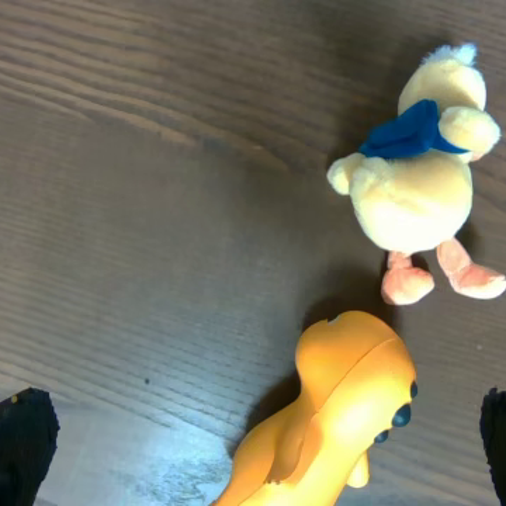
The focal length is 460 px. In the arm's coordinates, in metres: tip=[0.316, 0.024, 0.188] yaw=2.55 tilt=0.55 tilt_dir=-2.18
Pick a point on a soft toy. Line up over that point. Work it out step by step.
Soft toy: at (405, 180)
Where the gripper would land: (257, 335)
Gap right in the picture ≈ 0.076 m
Gap up in the picture ≈ 0.086 m
Picture right, in the arm's axes = (cos(yaw), sin(yaw)) = (cos(2.55), sin(2.55)) = (-0.830, 0.558)
Picture up, in the arm's axes = (-sin(yaw), cos(yaw)) = (-0.558, -0.830)
Move = gap right * picture right + gap up * picture up = 0.076 * (-0.830, 0.558) + 0.086 * (-0.558, -0.830) = (-0.111, -0.029) m
New position = tip + move = (0.316, 0.024) + (-0.111, -0.029) = (0.205, -0.005) m
Length of the move = sqrt((-0.111)^2 + (-0.029)^2) = 0.115 m
Already lined up (within 0.02 m)? 0.115 >= 0.02, so no
